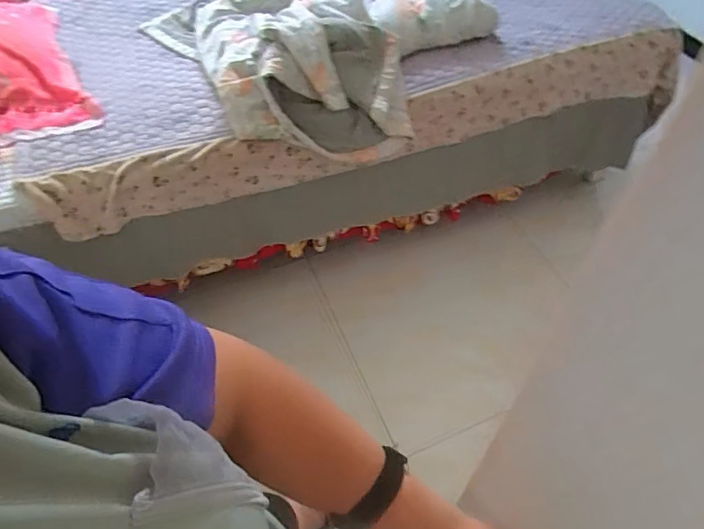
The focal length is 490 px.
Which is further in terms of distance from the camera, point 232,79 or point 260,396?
point 232,79

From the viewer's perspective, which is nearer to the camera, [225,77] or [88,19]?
[225,77]

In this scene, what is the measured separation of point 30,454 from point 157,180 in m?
1.107

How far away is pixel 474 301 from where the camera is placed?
5.915 ft

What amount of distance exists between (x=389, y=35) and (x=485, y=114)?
0.349 metres

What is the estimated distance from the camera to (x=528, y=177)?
174.4 centimetres

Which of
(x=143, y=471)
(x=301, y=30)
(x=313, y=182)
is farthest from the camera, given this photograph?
(x=313, y=182)

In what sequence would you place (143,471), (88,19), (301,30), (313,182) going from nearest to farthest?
(143,471) < (301,30) < (313,182) < (88,19)

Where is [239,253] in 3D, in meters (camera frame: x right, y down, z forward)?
(-0.314, -0.029, 1.415)

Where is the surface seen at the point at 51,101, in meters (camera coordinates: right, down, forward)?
(-0.742, -0.402, 1.290)

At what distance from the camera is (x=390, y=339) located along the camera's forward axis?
1.674 meters

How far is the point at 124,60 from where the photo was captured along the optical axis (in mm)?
1488

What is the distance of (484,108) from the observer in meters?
1.372

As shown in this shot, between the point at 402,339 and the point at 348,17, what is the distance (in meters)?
0.998

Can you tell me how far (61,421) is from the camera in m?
0.203

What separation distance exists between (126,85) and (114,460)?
56.07 inches

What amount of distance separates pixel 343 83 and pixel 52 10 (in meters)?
1.011

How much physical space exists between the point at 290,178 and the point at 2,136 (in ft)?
2.188

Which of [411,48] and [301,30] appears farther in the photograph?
[411,48]

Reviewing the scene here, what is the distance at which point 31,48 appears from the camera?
1.365 meters

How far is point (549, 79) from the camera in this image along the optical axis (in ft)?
4.430

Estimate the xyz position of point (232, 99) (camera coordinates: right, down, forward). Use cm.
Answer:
(-28.3, -39.7, 121.9)

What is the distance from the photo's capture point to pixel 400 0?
1.422 meters
